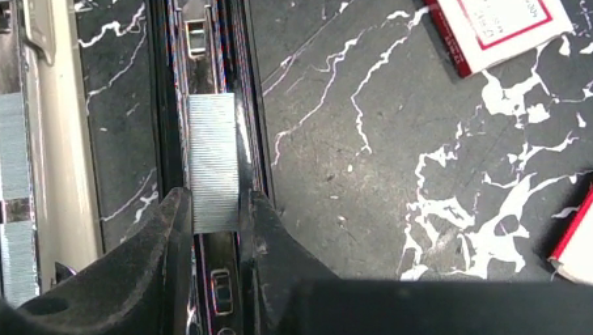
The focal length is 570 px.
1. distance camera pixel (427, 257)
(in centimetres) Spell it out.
twenty centimetres
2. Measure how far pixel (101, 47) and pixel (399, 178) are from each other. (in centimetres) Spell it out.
twelve centimetres
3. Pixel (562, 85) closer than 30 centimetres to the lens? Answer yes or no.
yes
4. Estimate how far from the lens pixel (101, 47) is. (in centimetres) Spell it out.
twenty centimetres
